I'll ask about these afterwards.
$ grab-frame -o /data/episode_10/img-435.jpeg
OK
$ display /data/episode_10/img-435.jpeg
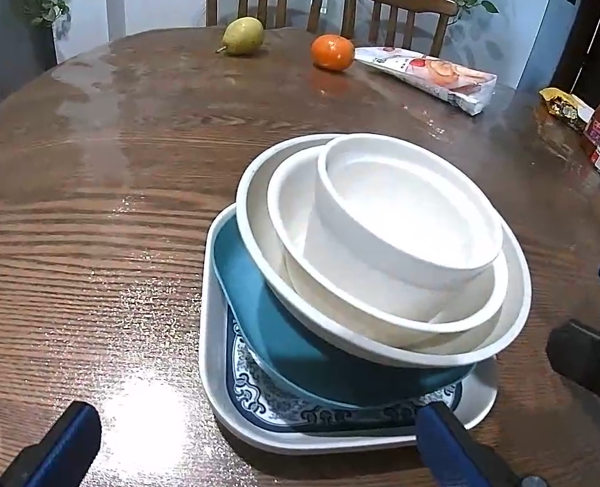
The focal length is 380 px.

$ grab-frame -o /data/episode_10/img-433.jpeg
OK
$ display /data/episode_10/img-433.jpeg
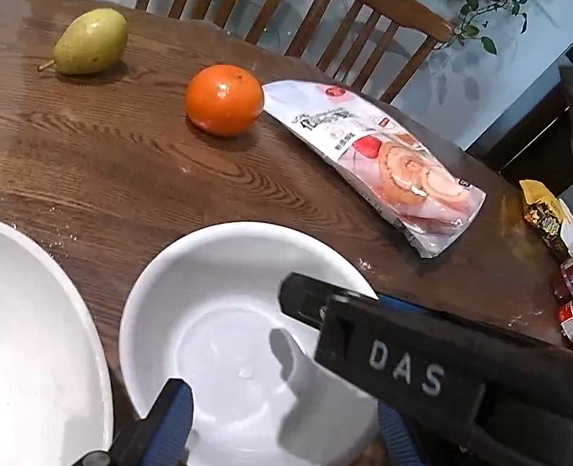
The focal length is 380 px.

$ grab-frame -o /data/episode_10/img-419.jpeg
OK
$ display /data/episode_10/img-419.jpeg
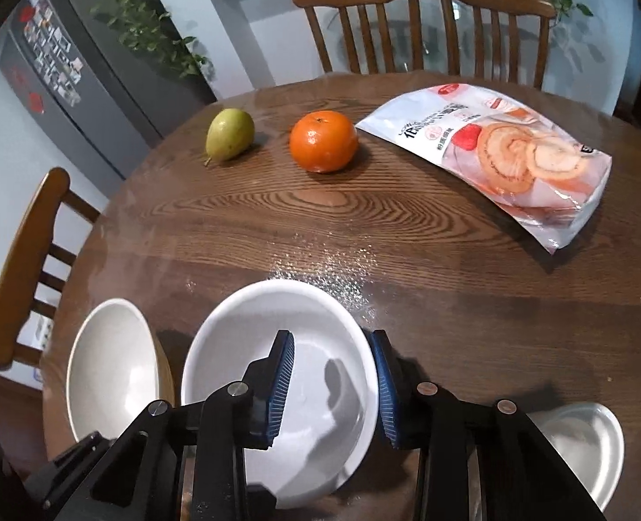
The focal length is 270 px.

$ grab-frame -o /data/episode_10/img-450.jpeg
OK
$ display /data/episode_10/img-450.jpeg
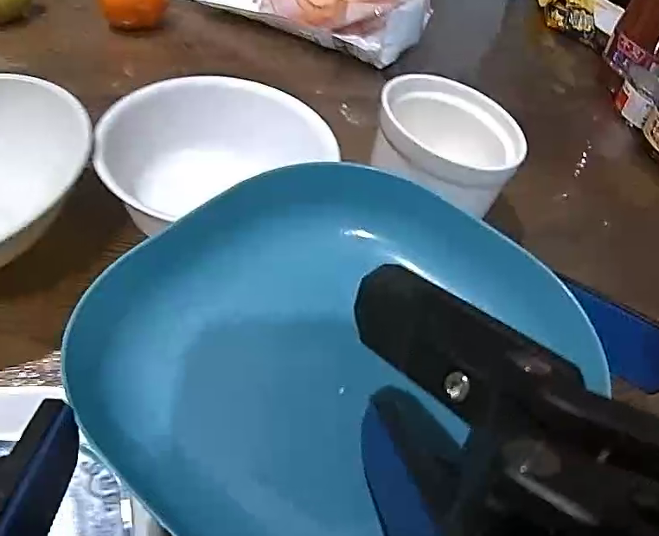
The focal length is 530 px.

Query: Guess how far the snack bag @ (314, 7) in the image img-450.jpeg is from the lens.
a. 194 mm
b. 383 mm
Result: b. 383 mm
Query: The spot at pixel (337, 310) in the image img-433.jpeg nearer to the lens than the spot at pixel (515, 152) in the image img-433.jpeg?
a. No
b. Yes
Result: b. Yes
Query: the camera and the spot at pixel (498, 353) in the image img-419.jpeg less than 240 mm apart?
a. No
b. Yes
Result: b. Yes
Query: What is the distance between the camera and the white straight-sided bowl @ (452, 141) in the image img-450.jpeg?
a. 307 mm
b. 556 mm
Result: a. 307 mm
